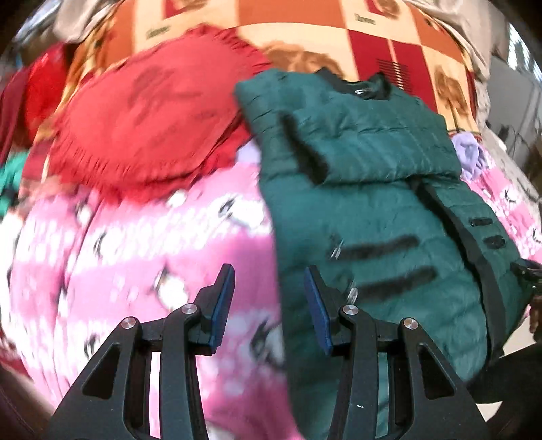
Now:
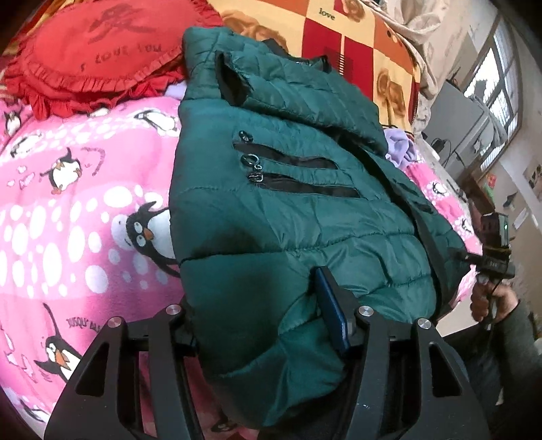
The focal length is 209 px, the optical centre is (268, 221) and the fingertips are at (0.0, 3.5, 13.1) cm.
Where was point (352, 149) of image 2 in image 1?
[431, 203]
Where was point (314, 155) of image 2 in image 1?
[397, 237]
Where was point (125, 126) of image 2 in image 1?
[214, 233]
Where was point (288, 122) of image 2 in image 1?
[368, 189]
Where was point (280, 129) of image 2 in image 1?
[365, 209]
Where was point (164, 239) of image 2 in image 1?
[278, 347]
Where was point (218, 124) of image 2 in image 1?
[308, 224]
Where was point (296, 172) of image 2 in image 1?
[382, 269]
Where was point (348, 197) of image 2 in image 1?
[425, 283]
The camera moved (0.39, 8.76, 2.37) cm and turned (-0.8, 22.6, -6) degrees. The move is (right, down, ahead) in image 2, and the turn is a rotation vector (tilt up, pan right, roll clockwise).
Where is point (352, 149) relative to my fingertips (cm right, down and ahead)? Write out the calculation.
Match in image 1: (431, 203)
Lens distortion: too large to triangulate
Depth ≈ 24.8 cm
Right of the camera ≈ 11.1 cm
Down from the camera ≈ -9.5 cm
Offset = (right, down, depth) - fingertips = (11.1, -9.5, 24.8) - (0.0, 3.5, 13.1) = (11.1, -13.0, 11.7) cm
Between the fingers? no
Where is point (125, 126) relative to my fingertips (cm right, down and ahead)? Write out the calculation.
Match in image 1: (214, 233)
Lens distortion: too large to triangulate
Depth ≈ 15.0 cm
Right of the camera ≈ -13.6 cm
Down from the camera ≈ -9.1 cm
Offset = (right, down, depth) - fingertips = (-13.6, -9.1, 15.0) - (0.0, 3.5, 13.1) = (-13.6, -12.6, 1.9) cm
Between the fingers? no
